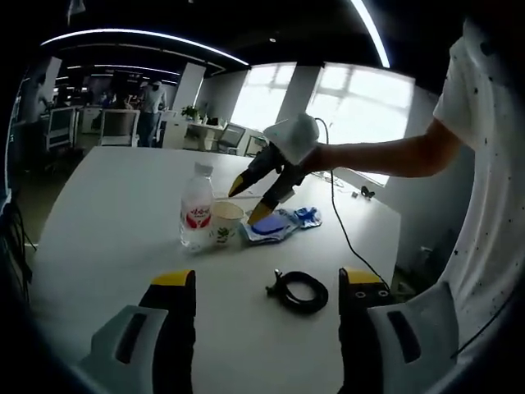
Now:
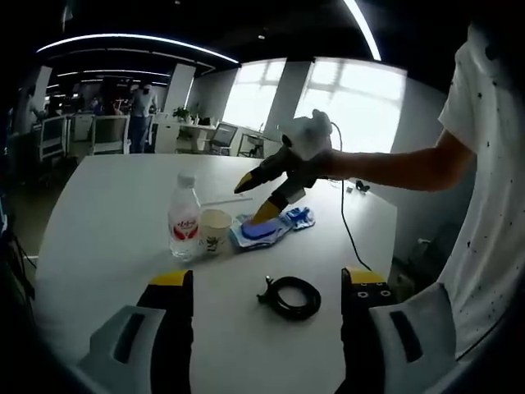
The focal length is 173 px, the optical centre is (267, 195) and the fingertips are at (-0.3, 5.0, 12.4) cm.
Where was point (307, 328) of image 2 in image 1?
[315, 322]
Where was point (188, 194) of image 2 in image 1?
[204, 183]
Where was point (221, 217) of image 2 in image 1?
[233, 210]
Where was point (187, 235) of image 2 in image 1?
[199, 223]
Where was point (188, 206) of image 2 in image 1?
[202, 195]
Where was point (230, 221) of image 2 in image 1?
[241, 214]
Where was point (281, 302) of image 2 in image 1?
[290, 295]
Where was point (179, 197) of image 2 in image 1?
[194, 185]
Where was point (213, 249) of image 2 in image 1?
[223, 241]
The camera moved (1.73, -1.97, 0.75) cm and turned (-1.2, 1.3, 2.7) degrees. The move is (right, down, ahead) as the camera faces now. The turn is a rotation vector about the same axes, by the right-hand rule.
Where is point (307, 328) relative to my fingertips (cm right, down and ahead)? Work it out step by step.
Match in image 1: (315, 322)
Lens distortion: too large to triangulate
Estimated depth ≈ 22.9 cm
Right of the camera ≈ 6.9 cm
Down from the camera ≈ 23.1 cm
From the fingertips = (right, down, depth) - fingertips = (6.9, 23.1, 22.9) - (-0.3, 5.0, 12.4) = (7.2, 18.1, 10.5) cm
Would closing now pinch that exact spot? no
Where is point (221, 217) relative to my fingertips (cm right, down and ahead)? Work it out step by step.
Match in image 1: (233, 210)
Lens distortion: small
Corrected for the turn = (233, 210) rotated by (1.2, -1.3, -2.7) degrees = (230, 208)
Parallax in x = 230 - 221 = 9 px, too small to triangulate
Estimated depth ≈ 35.2 cm
Right of the camera ≈ -9.6 cm
Down from the camera ≈ 4.6 cm
From the fingertips = (right, down, depth) - fingertips = (-9.6, 4.6, 35.2) - (-0.3, 5.0, 12.4) = (-9.3, -0.4, 22.8) cm
Would closing now pinch that exact spot? no
